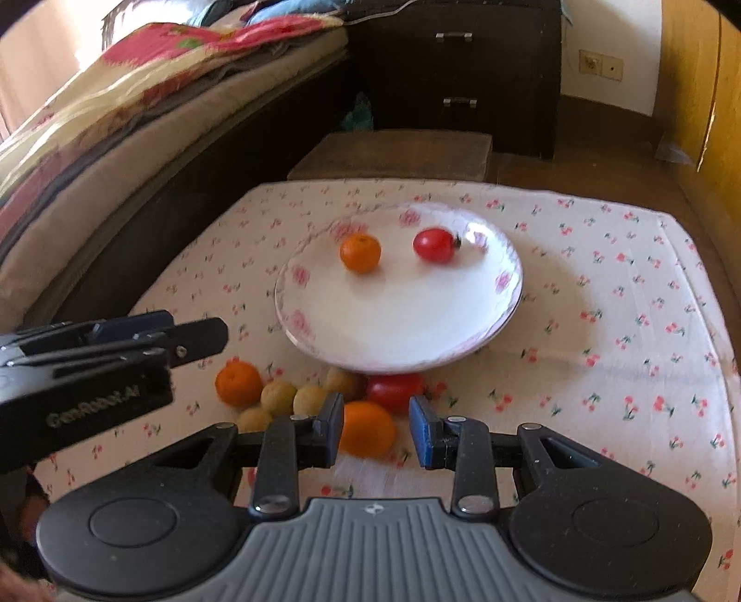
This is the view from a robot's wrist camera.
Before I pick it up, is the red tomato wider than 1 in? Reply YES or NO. YES.
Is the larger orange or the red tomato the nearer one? The larger orange.
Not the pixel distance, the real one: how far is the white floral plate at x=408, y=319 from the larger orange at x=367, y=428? approx 3.8 in
